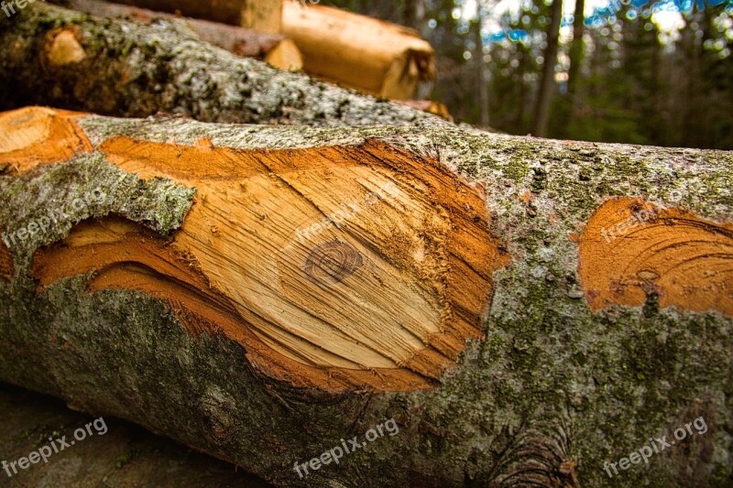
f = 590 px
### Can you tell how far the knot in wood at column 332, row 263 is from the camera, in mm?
404

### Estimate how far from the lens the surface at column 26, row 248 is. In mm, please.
492

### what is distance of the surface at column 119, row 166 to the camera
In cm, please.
48.1

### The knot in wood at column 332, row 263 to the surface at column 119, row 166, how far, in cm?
20.8

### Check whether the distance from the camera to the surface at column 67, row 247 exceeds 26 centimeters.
yes

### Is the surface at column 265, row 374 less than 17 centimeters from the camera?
no

